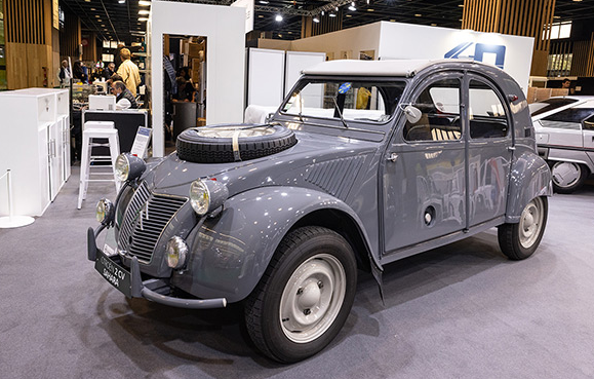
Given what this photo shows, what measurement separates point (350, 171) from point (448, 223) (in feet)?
3.64

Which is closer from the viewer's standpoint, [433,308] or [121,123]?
[433,308]

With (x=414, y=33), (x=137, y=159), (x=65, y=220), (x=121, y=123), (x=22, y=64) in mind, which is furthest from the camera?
(x=22, y=64)

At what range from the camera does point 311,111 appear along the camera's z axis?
12.6 ft

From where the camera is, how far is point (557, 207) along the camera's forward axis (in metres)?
6.74

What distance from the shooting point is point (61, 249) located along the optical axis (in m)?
4.21

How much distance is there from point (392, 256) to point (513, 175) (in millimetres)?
1612

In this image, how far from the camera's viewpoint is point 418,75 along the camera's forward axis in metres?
3.29

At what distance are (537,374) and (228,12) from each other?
8602mm

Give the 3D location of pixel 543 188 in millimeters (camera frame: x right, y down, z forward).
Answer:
(2229, -10, 4367)

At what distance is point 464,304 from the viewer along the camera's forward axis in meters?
3.52

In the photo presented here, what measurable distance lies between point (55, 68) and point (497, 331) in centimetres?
2061

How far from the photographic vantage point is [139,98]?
10.8 m

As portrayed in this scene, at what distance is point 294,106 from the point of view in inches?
155

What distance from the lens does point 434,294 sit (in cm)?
367

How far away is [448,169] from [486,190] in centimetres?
59

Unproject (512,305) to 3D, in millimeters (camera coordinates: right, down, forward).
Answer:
(1577, 848, 3548)

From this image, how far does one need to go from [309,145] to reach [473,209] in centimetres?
154

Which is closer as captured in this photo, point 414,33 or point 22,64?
point 414,33

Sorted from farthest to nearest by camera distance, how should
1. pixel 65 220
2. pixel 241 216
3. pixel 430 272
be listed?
pixel 65 220
pixel 430 272
pixel 241 216

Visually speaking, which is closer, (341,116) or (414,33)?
(341,116)

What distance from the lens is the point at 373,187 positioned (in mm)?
3070

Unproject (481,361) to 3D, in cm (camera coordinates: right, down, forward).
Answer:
(106, 98, 280)
